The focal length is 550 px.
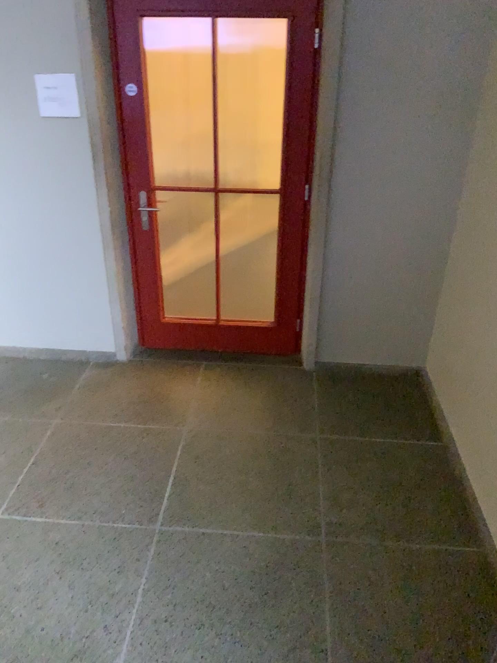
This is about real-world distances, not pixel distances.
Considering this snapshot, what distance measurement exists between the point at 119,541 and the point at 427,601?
127 centimetres

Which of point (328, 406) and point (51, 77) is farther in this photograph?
point (328, 406)

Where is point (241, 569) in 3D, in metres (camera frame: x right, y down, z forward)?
(-0.03, 0.99, 2.22)

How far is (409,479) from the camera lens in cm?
268

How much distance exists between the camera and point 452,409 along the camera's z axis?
2.84 metres

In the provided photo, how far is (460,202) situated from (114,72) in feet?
6.48

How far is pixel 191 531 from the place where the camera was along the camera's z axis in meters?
2.40

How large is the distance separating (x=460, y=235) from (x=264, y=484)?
5.40ft

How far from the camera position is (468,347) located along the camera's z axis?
262 centimetres

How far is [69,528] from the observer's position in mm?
2396

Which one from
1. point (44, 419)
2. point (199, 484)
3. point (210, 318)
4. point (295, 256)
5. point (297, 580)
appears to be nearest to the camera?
point (297, 580)

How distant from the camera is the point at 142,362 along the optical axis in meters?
3.59

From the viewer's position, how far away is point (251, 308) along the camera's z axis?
11.7ft

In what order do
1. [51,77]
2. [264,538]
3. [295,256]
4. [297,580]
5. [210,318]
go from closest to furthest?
[297,580], [264,538], [51,77], [295,256], [210,318]

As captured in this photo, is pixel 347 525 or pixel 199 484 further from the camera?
pixel 199 484

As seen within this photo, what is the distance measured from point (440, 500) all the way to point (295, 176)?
187cm

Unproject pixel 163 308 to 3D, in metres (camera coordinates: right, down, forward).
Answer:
(-0.55, -0.11, 3.60)

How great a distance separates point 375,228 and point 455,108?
0.71 metres

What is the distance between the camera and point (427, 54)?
104 inches

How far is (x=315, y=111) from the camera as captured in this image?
2.81 metres

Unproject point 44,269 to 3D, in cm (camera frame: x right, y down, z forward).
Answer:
(-125, -34, 336)

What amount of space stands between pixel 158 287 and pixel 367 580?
213 centimetres

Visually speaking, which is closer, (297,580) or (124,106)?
(297,580)
